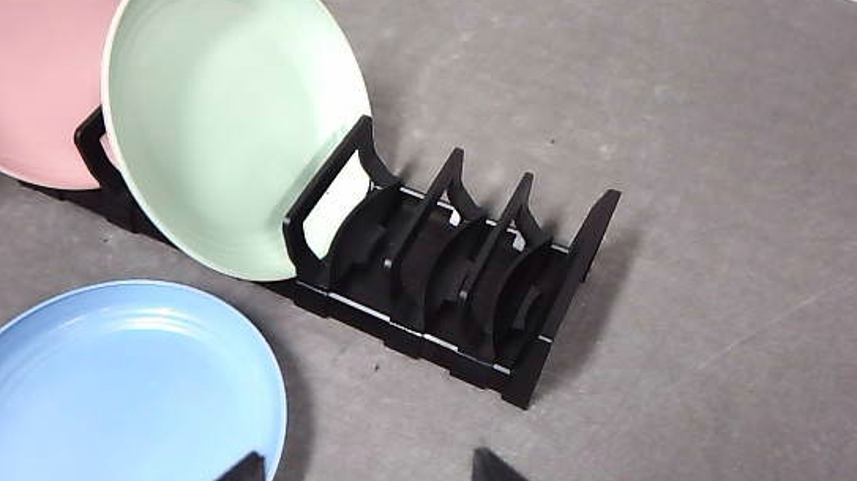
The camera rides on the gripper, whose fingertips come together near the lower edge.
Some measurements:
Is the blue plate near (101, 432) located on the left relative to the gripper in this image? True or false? true
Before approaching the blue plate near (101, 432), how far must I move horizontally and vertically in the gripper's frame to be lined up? 154 mm to the left, 149 mm down
